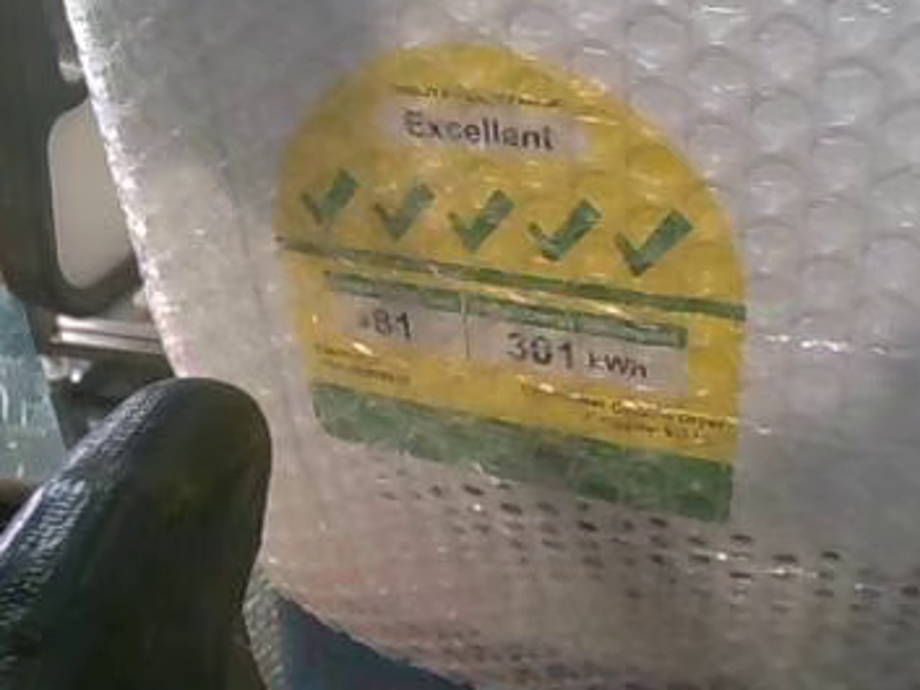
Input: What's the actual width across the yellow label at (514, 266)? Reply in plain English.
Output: A grasp on the yellow label at (514, 266) requires a jaw opening of about 0.081 metres.
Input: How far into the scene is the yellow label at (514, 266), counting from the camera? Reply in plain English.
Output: The yellow label at (514, 266) sits 0.172 metres from the camera.
